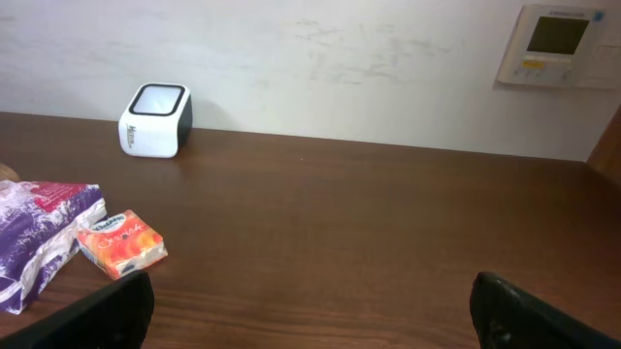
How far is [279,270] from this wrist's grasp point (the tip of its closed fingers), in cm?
23.6

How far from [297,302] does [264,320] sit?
3.4 cm

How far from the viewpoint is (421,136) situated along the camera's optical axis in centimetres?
62.0

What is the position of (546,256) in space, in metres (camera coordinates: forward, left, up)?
(0.371, -0.284, -0.099)

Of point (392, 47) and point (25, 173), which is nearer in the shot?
point (25, 173)

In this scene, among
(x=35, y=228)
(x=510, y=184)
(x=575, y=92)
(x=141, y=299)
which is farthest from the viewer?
(x=575, y=92)

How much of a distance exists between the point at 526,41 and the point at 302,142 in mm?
418

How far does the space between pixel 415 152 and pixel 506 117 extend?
185mm

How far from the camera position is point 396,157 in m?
0.579

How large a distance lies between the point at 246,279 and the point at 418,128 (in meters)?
0.453

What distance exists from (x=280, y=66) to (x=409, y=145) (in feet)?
0.967

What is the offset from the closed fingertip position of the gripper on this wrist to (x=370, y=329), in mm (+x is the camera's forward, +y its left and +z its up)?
(176, -54, -100)

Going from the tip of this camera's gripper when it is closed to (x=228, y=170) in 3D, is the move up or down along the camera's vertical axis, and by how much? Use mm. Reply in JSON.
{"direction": "up", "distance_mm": 40}

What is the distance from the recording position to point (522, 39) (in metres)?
0.520

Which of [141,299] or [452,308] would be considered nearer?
[141,299]

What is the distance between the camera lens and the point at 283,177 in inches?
19.05

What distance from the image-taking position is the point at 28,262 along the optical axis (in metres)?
0.259

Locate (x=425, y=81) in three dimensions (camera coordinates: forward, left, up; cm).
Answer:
(57.0, -21.3, 16.7)

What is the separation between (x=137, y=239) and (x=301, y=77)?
1.291ft

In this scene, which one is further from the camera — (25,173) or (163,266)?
(25,173)

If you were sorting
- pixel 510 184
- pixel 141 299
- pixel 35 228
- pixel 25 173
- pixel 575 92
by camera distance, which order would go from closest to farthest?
pixel 141 299 < pixel 35 228 < pixel 25 173 < pixel 510 184 < pixel 575 92

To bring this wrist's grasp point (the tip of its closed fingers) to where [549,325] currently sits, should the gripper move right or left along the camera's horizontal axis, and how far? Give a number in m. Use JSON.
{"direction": "right", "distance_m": 0.050}

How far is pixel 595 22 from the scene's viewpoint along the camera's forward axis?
1.653ft

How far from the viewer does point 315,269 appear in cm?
32.5

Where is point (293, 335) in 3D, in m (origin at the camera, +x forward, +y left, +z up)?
(0.260, 0.012, -0.135)

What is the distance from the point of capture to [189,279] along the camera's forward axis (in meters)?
0.302

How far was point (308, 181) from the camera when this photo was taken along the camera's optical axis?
1.568ft
